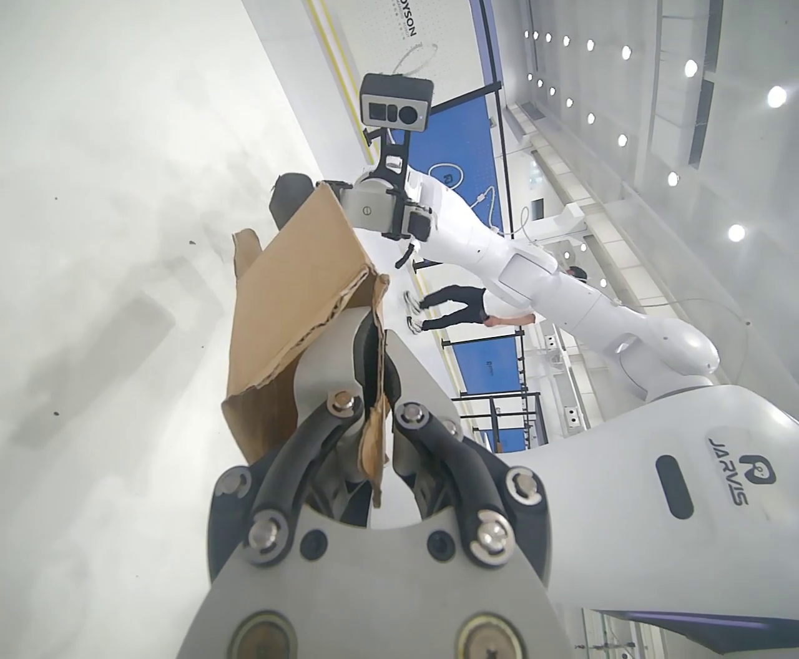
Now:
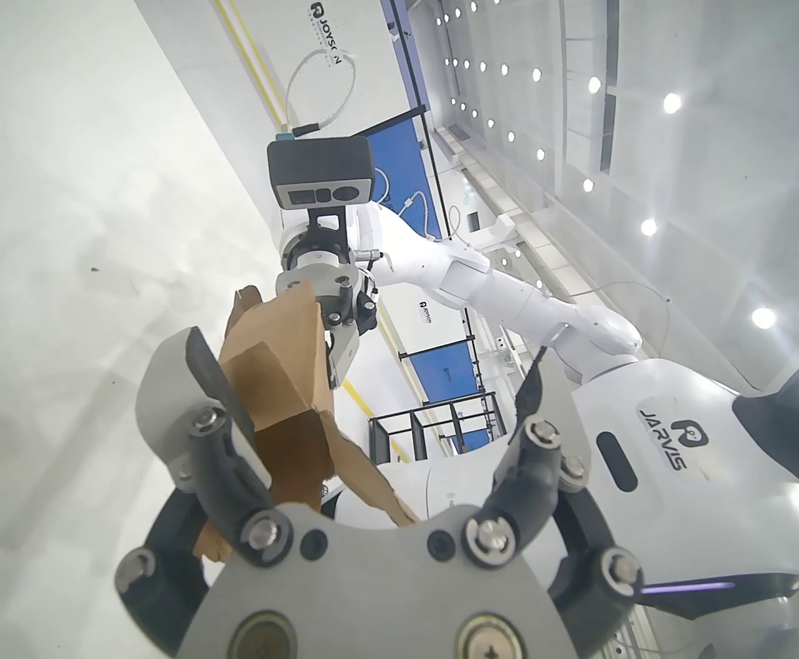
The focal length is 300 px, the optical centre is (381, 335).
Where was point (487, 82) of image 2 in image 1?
[569, 58]
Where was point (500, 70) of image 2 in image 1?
[586, 45]
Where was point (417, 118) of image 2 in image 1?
[490, 95]
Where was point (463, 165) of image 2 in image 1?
[533, 146]
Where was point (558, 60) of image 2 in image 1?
[652, 38]
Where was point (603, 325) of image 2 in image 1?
[675, 341]
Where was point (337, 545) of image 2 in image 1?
on the gripper
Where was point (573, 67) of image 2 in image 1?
[668, 47]
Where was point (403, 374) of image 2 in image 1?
[444, 361]
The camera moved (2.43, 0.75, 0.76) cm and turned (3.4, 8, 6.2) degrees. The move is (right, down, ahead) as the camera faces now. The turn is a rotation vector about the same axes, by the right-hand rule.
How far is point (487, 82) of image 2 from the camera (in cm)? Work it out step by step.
In image 1: (569, 58)
Lens distortion: too large to triangulate
Depth by eye ≈ 557.4 cm
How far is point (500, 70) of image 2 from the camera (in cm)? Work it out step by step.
In image 1: (586, 45)
Lens distortion: too large to triangulate
Depth by eye ≈ 518.8 cm
